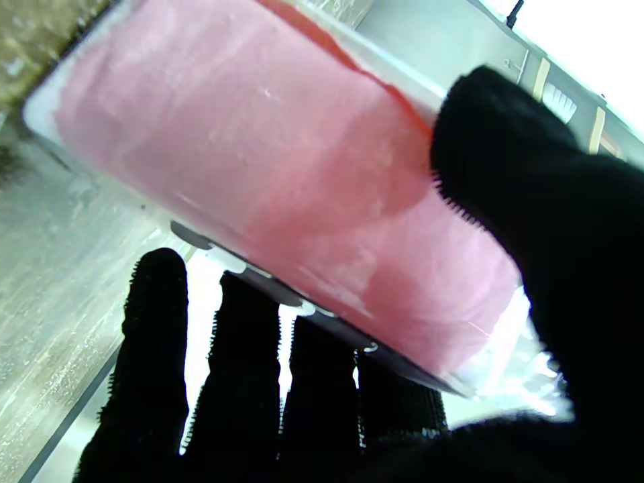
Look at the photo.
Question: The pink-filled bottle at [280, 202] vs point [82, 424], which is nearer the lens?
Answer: pink-filled bottle at [280, 202]

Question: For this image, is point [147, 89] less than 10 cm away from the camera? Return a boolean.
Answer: true

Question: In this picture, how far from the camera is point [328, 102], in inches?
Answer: 2.9

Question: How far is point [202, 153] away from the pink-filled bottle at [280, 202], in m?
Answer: 0.018

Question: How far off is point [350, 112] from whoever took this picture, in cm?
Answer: 7.3

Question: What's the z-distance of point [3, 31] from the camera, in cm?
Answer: 5.6

